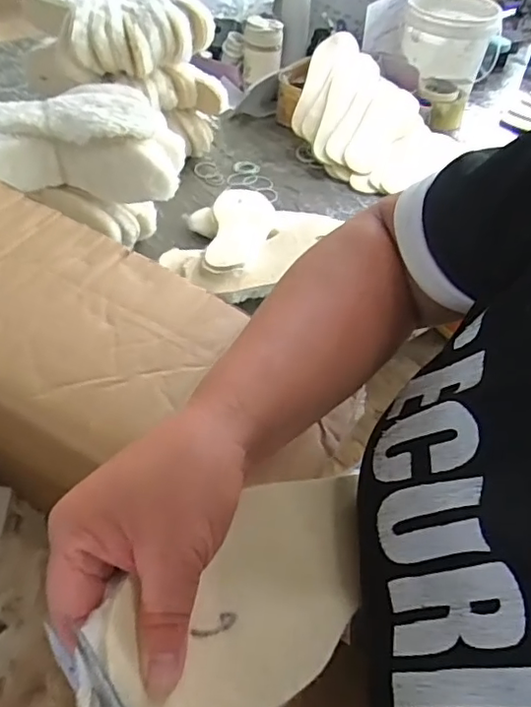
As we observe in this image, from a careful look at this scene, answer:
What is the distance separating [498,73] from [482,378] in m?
1.475

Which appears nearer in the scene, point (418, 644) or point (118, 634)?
point (118, 634)

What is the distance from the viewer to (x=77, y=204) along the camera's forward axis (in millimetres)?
826

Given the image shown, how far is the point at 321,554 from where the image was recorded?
0.328m

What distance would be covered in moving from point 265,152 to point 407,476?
0.979 m

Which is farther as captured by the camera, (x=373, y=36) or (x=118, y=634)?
(x=373, y=36)

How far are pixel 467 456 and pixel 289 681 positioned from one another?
0.131m

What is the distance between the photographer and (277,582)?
0.974 ft

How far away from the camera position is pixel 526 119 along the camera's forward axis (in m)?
1.268

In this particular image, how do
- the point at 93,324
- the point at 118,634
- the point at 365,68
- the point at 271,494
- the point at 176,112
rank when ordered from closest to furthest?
1. the point at 118,634
2. the point at 271,494
3. the point at 93,324
4. the point at 176,112
5. the point at 365,68

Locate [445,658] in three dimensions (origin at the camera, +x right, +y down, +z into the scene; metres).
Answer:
(0.079, 0.133, 0.257)

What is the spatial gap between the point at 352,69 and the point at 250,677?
1.158 meters

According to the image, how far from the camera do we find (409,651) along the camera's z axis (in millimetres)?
272

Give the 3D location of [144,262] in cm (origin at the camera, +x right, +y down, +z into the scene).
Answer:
(-9.6, -7.2, 45.9)

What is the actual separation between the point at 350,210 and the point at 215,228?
0.261 metres

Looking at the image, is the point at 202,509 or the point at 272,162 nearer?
the point at 202,509

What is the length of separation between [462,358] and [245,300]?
548 millimetres

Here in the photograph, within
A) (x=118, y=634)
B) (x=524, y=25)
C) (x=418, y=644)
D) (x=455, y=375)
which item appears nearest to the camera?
(x=118, y=634)

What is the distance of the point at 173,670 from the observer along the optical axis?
0.780 feet

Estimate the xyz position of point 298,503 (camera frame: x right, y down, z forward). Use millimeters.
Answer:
(19, 86, 338)

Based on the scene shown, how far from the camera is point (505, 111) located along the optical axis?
1.262 m

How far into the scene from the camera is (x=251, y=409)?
11.12 inches

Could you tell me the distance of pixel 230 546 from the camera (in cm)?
29.1
